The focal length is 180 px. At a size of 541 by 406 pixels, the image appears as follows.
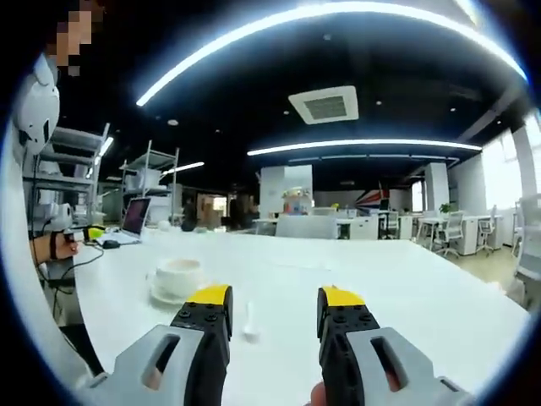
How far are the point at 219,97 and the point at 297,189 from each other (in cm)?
271.7

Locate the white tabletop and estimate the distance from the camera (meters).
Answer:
(406, 296), 0.263 meters

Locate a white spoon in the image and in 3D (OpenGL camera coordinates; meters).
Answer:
(249, 322), at (-0.040, -0.192, -0.243)

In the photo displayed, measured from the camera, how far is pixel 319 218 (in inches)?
49.28

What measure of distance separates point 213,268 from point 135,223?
2.167 ft

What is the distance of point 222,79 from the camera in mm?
1900

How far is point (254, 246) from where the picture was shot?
0.882m

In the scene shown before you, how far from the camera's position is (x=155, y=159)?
246.3 centimetres

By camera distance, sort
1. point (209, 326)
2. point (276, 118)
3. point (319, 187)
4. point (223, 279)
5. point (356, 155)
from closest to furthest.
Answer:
1. point (209, 326)
2. point (223, 279)
3. point (276, 118)
4. point (356, 155)
5. point (319, 187)

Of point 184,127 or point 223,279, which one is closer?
point 223,279

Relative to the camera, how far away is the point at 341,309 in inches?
2.90

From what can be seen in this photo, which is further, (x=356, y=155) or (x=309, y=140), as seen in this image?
(x=356, y=155)

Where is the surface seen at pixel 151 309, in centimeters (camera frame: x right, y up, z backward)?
(-22.3, -19.0, -22.5)

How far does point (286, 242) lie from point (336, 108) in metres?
2.220

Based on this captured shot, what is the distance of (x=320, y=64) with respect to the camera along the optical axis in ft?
5.193

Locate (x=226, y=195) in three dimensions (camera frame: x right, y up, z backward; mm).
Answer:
(-1468, 266, -5367)

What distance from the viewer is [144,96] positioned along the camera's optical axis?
1.703 meters

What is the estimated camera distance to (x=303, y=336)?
20.5 centimetres

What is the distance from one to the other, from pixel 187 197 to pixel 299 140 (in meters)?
3.669
